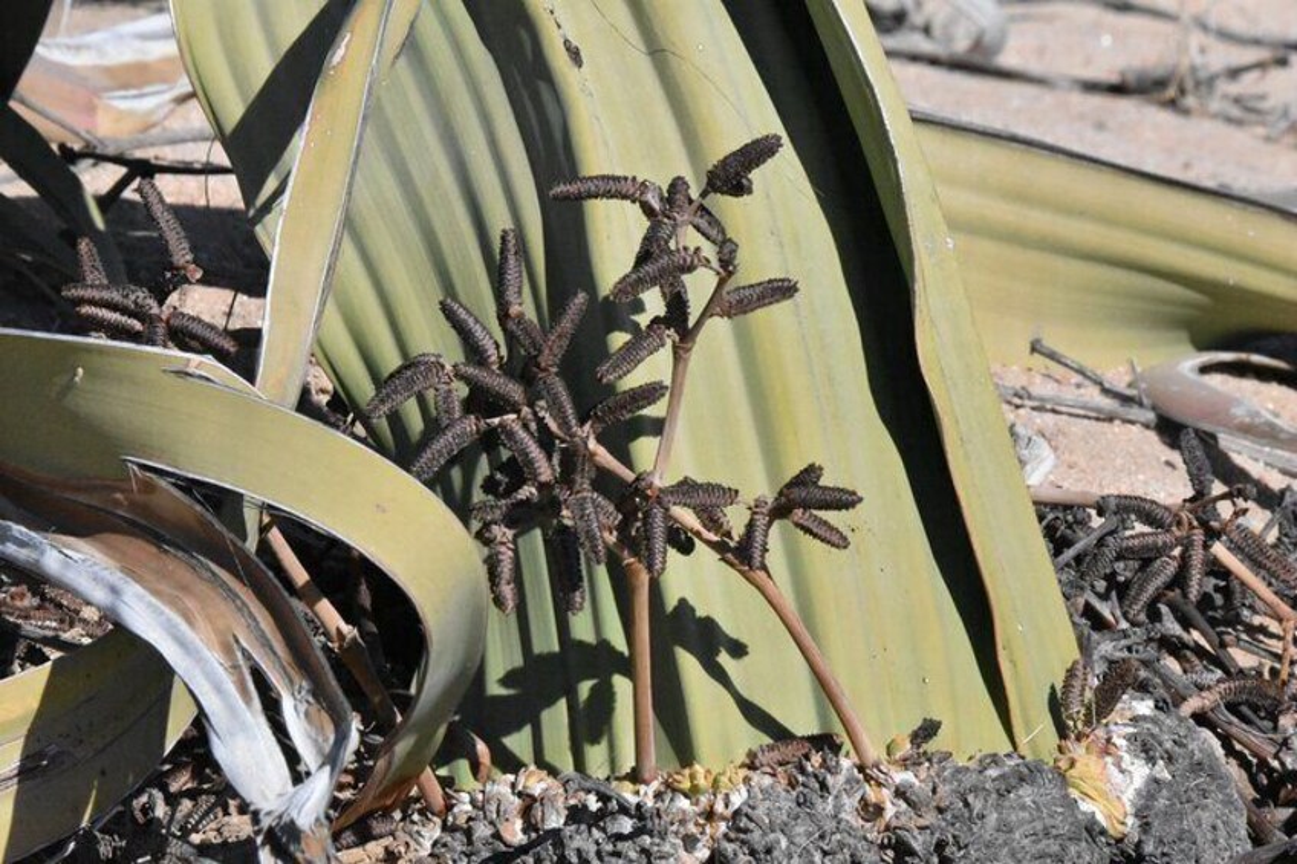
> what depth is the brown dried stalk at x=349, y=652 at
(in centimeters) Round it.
about 80cm
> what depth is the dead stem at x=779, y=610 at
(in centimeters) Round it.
about 75cm
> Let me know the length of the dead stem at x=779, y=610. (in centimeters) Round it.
about 12cm
